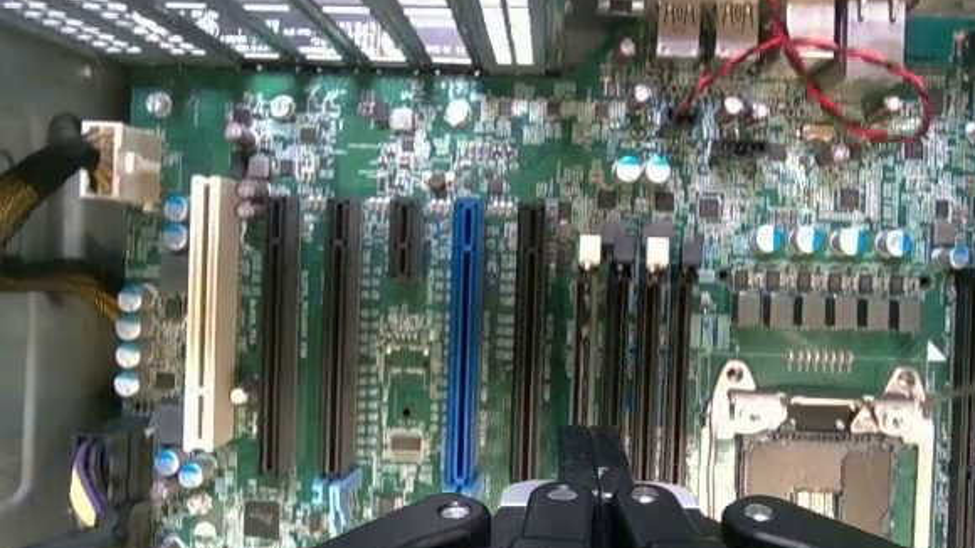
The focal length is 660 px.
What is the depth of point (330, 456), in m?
0.210
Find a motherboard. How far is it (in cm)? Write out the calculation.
Position in the image: (400, 274)
Edges: (120, 332), (957, 284)
Apparent size = √((957 − 120)² + (332 − 284)²) = 838 px
Real size ≈ 27.3 cm
Depth = focal length × real size ÷ apparent size = 660 × 27.3 ÷ 838 = 21.5 cm
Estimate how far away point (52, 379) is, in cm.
19.8
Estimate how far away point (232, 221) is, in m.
0.212
